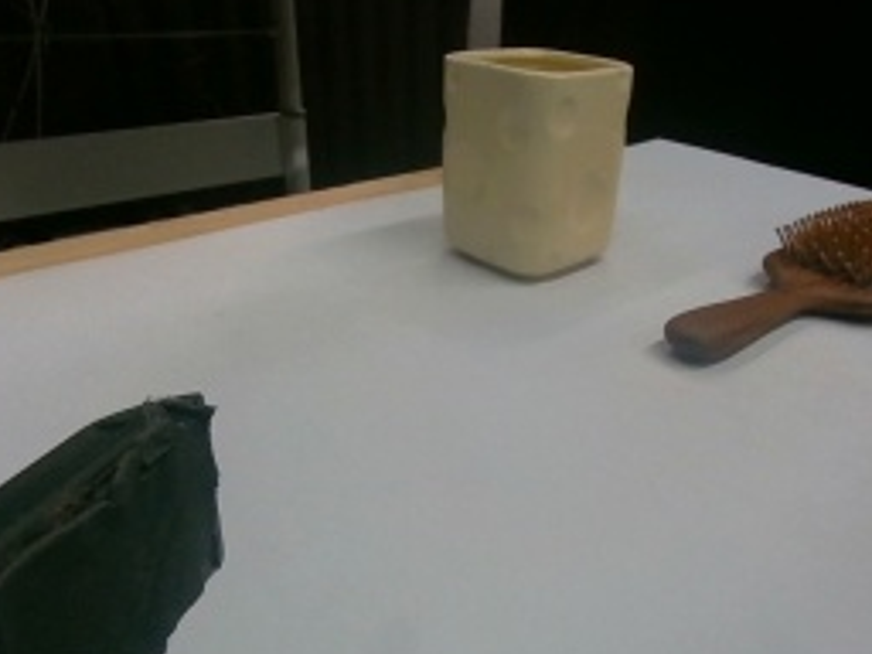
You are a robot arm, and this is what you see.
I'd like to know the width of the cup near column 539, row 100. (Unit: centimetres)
9.9 cm.

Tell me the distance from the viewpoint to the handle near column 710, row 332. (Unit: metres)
0.342 m.

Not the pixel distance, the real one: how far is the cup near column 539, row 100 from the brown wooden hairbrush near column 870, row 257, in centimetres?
20.3 cm.

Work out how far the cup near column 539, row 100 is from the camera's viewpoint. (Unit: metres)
0.361 m.

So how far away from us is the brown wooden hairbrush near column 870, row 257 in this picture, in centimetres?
41.0 cm.

